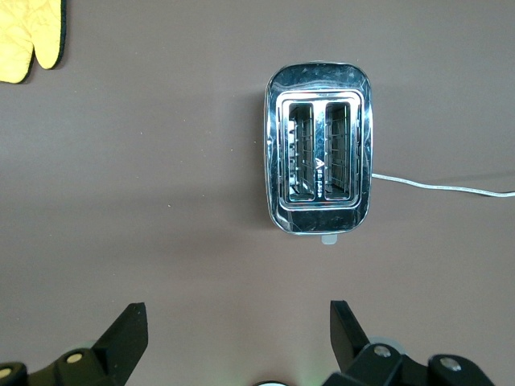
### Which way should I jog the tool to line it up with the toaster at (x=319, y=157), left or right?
Right

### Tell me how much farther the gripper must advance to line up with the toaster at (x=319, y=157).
Approximately 30.1 cm

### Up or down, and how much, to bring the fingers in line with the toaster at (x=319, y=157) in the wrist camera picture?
Up by 7.9 cm

